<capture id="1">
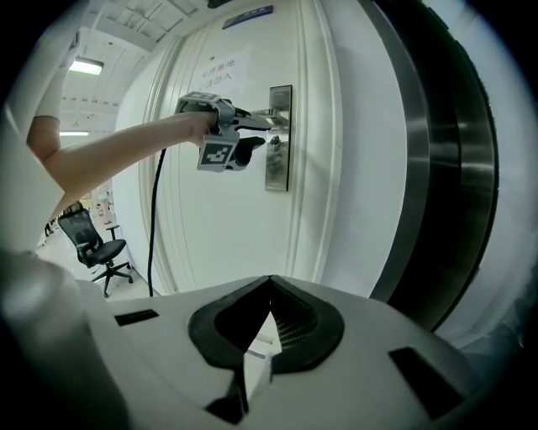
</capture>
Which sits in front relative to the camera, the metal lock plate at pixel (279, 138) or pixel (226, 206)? The metal lock plate at pixel (279, 138)
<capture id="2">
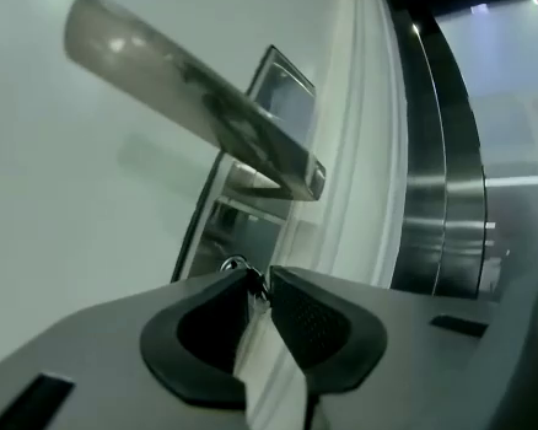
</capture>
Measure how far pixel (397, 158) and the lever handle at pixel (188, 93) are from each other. 24.1 centimetres
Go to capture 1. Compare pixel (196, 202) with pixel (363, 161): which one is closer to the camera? Pixel (363, 161)
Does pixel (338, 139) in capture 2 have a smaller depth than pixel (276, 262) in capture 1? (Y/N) Y
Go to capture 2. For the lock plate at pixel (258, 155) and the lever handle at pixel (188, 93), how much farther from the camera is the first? 2.4 centimetres
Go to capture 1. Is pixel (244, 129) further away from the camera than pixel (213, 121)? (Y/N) Y
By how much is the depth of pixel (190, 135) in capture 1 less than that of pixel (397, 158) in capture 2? 4.6 centimetres
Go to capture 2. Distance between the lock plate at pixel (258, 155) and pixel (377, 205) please 16.4 centimetres
